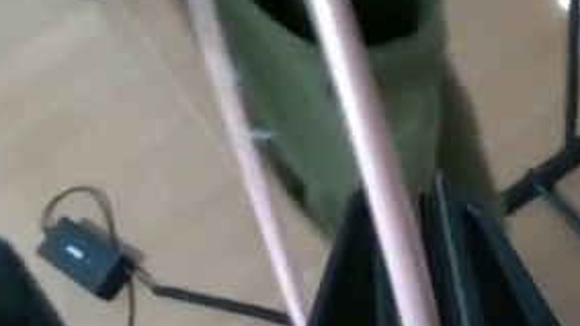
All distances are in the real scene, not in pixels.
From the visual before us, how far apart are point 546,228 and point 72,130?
3.688 feet

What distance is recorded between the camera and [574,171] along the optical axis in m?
1.094

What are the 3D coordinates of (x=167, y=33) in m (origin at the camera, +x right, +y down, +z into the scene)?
(-0.287, -0.305, 1.671)

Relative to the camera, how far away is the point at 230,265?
1292 mm

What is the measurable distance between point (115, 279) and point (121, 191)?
228 mm

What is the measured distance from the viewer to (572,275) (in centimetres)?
101.3

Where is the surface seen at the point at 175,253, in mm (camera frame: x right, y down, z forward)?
(-227, 184, 1360)

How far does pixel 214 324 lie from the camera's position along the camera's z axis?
4.055ft

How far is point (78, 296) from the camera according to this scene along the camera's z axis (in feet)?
4.585

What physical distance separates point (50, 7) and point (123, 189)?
0.695m

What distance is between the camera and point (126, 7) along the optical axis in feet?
5.848

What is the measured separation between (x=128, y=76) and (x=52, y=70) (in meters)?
0.255

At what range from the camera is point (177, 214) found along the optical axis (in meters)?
1.406

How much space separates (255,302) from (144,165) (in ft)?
1.479

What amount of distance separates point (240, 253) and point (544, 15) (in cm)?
74.2

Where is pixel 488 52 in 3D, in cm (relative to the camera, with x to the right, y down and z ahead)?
(38.5, -21.3, 127.0)

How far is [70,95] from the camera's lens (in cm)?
172.1

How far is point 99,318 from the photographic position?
4.439 feet
